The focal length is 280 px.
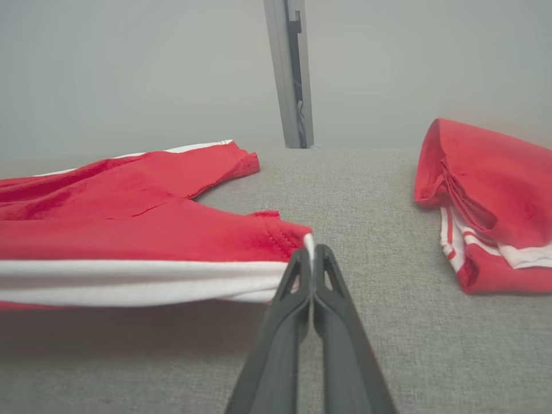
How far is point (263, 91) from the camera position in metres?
0.63

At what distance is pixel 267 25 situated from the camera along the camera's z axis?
0.56 metres

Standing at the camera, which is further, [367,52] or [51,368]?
[367,52]

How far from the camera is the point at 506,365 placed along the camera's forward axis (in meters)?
0.12

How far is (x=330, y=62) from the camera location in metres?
0.57

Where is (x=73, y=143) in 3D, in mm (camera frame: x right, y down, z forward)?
(-541, -169, 831)

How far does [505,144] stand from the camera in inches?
8.73

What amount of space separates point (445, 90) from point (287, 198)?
0.47m

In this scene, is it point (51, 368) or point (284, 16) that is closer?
point (51, 368)

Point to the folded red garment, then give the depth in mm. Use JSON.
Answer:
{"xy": [543, 212], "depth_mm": 166}

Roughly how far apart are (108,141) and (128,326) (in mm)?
750

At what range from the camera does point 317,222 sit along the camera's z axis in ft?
0.76

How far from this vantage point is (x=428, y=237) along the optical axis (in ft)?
0.65

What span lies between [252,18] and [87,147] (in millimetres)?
564

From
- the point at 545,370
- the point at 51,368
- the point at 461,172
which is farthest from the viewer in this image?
the point at 461,172

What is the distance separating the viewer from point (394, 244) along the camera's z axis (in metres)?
0.20

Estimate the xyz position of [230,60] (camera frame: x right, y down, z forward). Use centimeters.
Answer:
(-8.9, -29.6, 61.1)

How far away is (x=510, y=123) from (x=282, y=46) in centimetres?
47.8
